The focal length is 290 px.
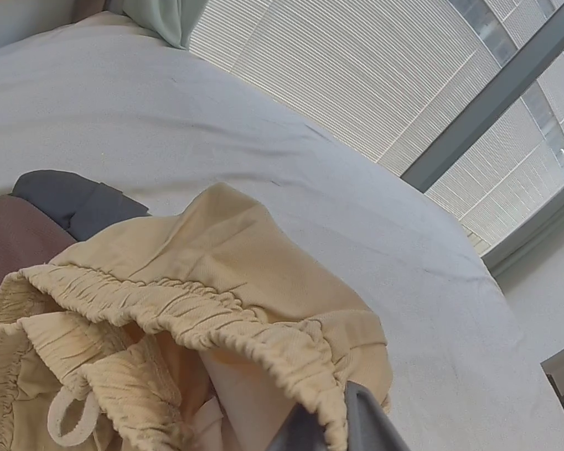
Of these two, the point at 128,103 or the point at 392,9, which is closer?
the point at 128,103

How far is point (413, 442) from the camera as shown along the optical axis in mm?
324

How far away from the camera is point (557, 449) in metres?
0.446

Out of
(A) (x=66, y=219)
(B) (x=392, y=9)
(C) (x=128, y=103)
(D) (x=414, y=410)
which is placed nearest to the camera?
(A) (x=66, y=219)

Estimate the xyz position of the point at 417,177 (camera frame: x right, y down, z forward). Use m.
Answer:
(0.727, -0.268, 1.435)

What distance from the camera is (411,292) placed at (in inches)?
24.20

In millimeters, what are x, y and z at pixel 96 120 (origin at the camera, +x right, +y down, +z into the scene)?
(-314, -174, 432)

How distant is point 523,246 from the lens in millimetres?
1568

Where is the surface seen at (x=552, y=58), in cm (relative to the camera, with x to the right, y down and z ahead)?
(125.4, -84.0, 88.3)

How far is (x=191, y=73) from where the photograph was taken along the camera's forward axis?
792mm

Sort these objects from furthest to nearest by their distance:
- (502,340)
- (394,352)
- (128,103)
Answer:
1. (502,340)
2. (128,103)
3. (394,352)

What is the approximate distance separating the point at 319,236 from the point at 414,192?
3.194 feet

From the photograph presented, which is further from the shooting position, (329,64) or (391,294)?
(329,64)

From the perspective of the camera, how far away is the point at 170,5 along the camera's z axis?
30.81 inches

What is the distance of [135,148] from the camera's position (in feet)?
1.453

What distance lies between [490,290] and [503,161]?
0.834m

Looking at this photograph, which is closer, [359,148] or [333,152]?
[333,152]

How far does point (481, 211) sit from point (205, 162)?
5.783 ft

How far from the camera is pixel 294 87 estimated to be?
117.9cm

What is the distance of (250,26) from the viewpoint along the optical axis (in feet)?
3.298

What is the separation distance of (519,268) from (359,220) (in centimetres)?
177.7

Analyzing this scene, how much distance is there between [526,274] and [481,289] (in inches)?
44.84

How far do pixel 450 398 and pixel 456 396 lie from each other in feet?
0.088
